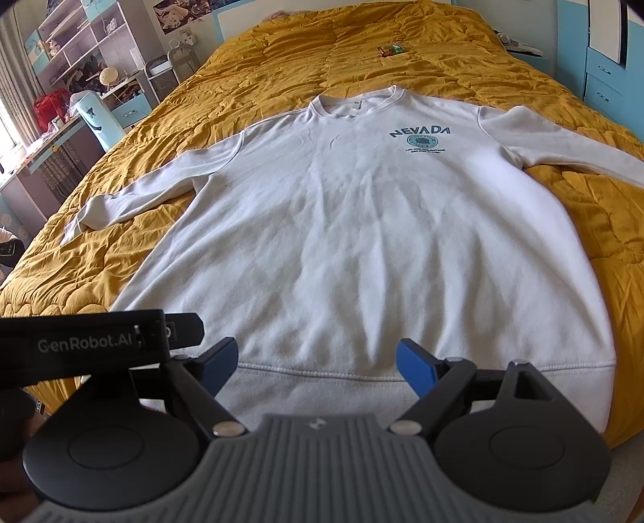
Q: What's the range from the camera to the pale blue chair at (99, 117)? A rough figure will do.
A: 40 inches.
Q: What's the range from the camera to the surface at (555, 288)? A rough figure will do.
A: 7 inches.
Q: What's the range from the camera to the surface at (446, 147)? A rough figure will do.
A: 15 inches.
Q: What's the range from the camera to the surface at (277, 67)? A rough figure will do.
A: 42 inches.
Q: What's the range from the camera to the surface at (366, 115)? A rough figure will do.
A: 20 inches.
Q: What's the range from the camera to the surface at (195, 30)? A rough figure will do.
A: 58 inches.
